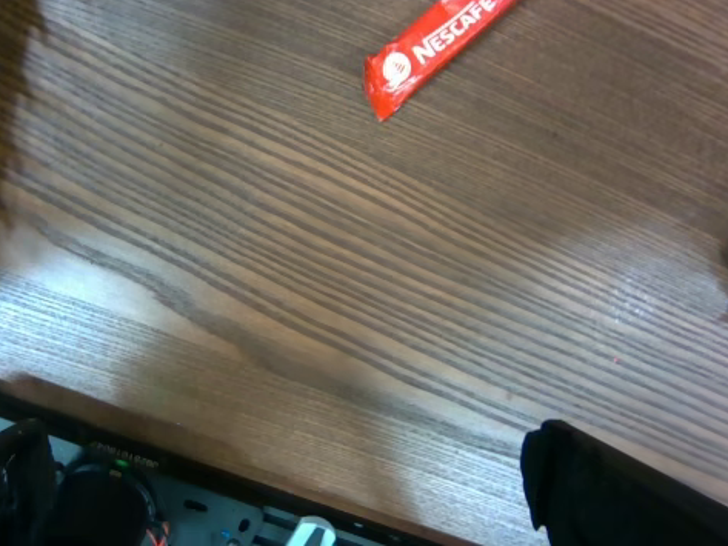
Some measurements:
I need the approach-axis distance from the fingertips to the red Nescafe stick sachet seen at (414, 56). 22.0 centimetres
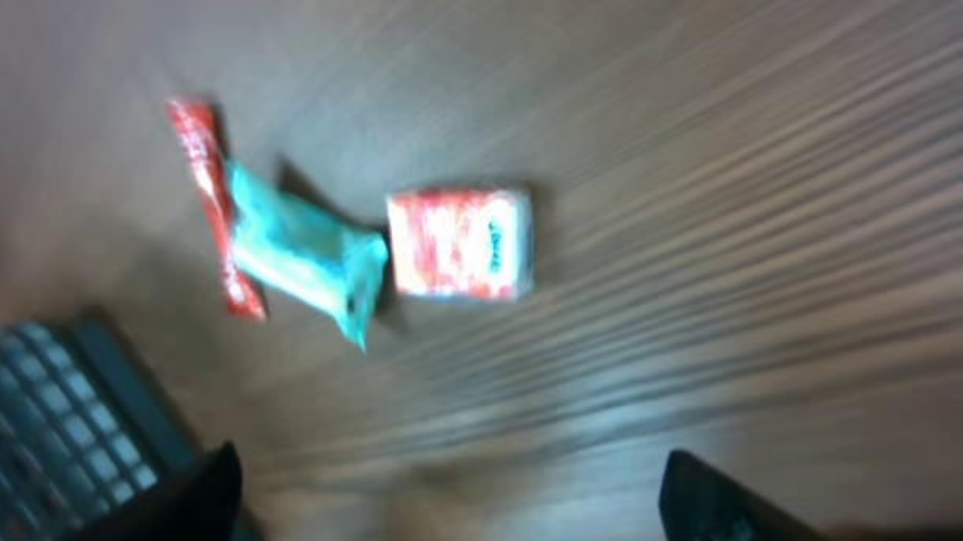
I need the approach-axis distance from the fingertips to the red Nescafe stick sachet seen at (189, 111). 28.8 centimetres
